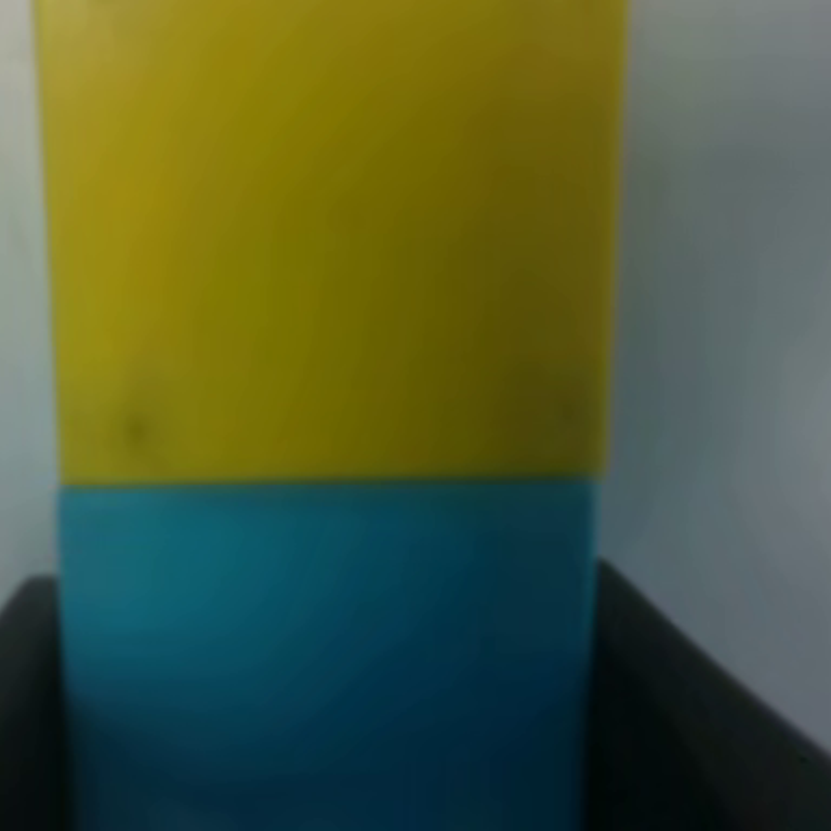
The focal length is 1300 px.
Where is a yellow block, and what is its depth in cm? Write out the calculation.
Position in the image: (334, 193)
Endpoints: (48, 199), (615, 188)
Size in pixels = sqrt((615 - 48)^2 + (199 - 188)^2) = 567 px
Real size: about 4.2 cm
Distance from the camera = focal length * real size / size in pixels = 1300 * 4.2 / 567 = 9.6 cm
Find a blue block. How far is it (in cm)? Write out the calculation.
Position in the image: (319, 639)
Endpoints: (63, 655), (587, 655)
Size in pixels = 587 - 63 = 524 px
Real size: about 4.2 cm
Distance from the camera = focal length * real size / size in pixels = 1300 * 4.2 / 524 = 10.4 cm
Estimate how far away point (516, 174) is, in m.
0.10
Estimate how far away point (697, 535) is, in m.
0.13
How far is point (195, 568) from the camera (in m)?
0.10
